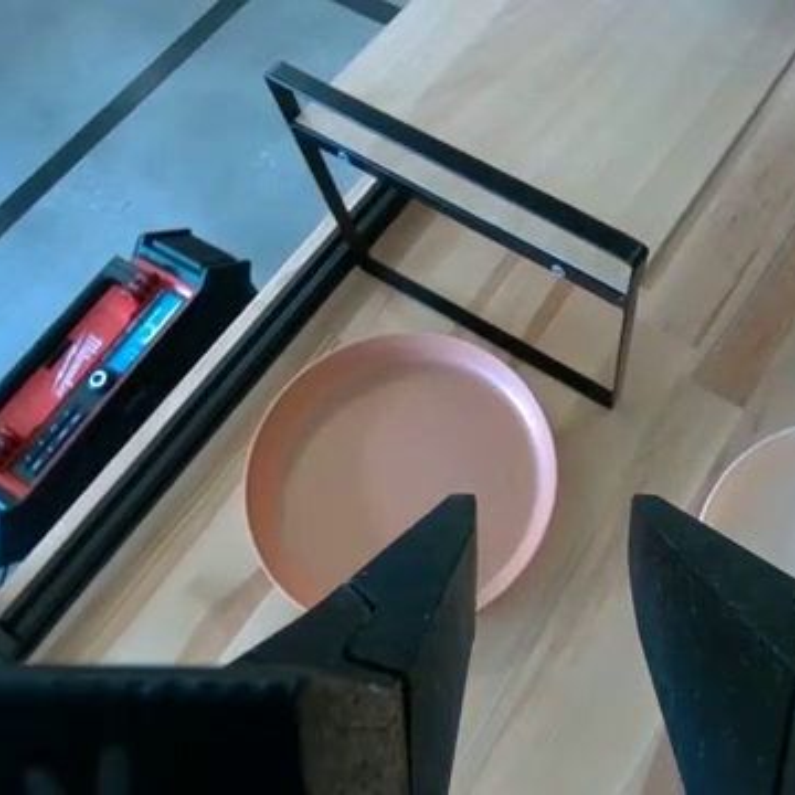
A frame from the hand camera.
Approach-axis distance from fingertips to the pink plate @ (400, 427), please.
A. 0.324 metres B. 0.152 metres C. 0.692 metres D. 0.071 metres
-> A.
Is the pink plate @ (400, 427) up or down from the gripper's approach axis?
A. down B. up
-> A.
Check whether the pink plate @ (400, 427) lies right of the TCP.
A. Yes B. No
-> B.
